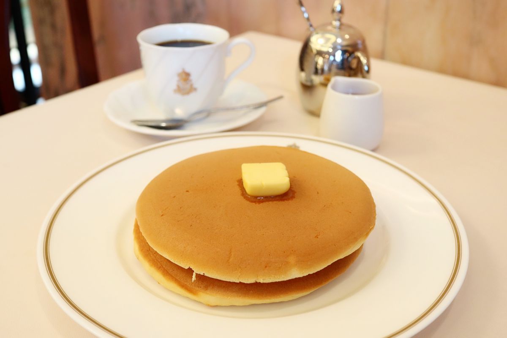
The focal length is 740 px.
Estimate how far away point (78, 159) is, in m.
0.582
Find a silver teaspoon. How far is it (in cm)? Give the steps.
Location: (197, 115)
Edge pixels: (130, 121), (282, 96)
Apparent span = sqrt((282 - 130)^2 + (121 - 96)^2) = 154 px
Actual span: about 12.8 cm
Distance = focal length * actual span / apparent span = 740 * 12.8 / 154 = 61.5 cm
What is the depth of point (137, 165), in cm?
53.7
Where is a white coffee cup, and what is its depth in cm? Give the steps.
Location: (187, 66)
Edge pixels: (146, 81), (252, 43)
Apparent span = sqrt((252 - 146)^2 + (81 - 43)^2) = 113 px
Actual span: about 9.4 cm
Distance = focal length * actual span / apparent span = 740 * 9.4 / 113 = 61.6 cm
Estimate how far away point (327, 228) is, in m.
0.450
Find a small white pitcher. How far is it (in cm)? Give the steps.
Location: (352, 112)
Edge pixels: (342, 76), (365, 148)
Apparent span = sqrt((365 - 342)^2 + (148 - 76)^2) = 76 px
Actual span: about 5.9 cm
Distance = focal length * actual span / apparent span = 740 * 5.9 / 76 = 57.4 cm
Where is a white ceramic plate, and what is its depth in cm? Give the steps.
Location: (216, 122)
Edge pixels: (105, 111), (265, 108)
Apparent span = sqrt((265 - 105)^2 + (111 - 108)^2) = 160 px
Actual span: about 13.9 cm
Distance = focal length * actual span / apparent span = 740 * 13.9 / 160 = 64.3 cm
